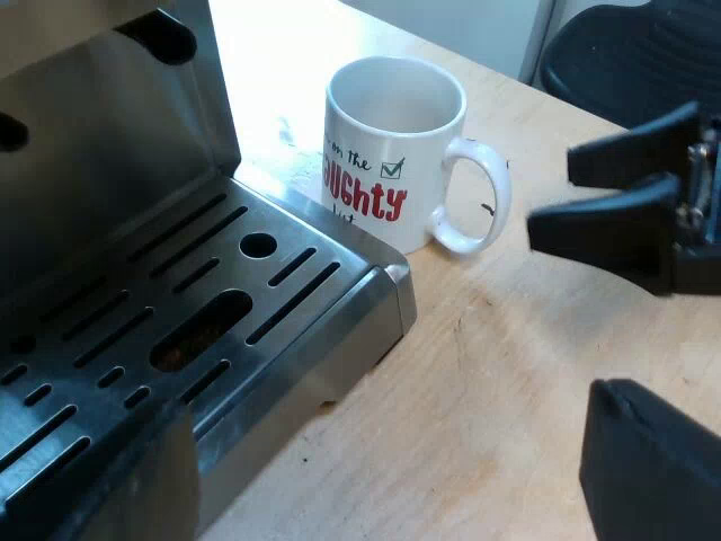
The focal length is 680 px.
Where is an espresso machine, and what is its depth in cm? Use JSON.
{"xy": [113, 147], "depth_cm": 31.3}
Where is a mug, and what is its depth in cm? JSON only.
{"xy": [389, 147], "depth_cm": 36.4}
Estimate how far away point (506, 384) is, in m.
0.375
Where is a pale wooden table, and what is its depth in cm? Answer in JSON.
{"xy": [496, 372], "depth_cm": 38.0}
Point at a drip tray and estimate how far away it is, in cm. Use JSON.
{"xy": [282, 282], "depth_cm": 33.1}
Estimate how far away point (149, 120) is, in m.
0.323
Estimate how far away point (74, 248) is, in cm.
32.4
